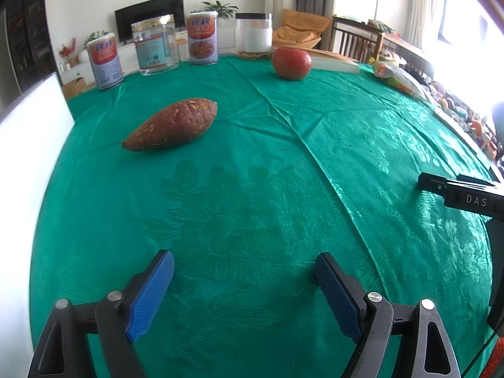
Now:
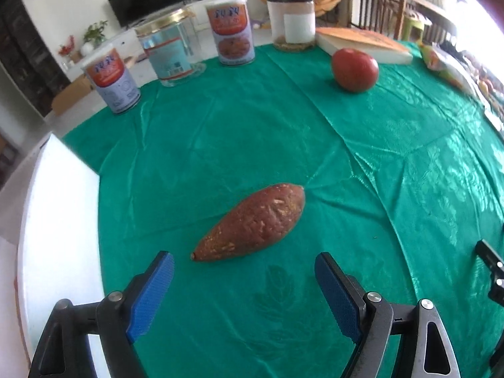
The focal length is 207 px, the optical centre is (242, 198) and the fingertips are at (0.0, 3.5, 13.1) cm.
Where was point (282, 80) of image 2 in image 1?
[232, 71]
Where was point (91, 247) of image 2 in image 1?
[47, 164]
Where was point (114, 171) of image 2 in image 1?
[87, 119]
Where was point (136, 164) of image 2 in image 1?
[106, 114]
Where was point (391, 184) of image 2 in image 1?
[306, 123]
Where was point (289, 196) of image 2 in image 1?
[202, 101]
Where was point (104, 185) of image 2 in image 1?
[76, 128]
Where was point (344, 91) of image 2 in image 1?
[281, 79]
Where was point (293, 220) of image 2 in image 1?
[203, 117]
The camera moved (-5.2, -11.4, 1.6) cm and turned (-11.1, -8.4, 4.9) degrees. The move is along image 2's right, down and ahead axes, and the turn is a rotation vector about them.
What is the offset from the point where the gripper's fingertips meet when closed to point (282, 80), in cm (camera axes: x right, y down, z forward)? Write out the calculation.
In image 1: (232, 71)
Lens distortion: too large to triangulate
Estimated depth ≈ 25.1 cm
Right of the camera ≈ 5.6 cm
Down from the camera ≈ -16.6 cm
Offset = (right, down, depth) - fingertips = (5.6, -16.6, 25.1) - (0.0, 3.5, 13.1) = (5.6, -20.1, 12.0) cm
If I closed now, would that point be between the fingertips? no
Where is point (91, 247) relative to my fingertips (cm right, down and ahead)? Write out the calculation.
In image 1: (47, 164)
Lens distortion: too large to triangulate
Estimated depth ≈ 17.4 cm
Right of the camera ≈ -16.4 cm
Down from the camera ≈ 5.3 cm
Offset = (right, down, depth) - fingertips = (-16.4, 5.3, 17.4) - (0.0, 3.5, 13.1) = (-16.4, 1.8, 4.3) cm
If I closed now, would that point be between the fingertips? no
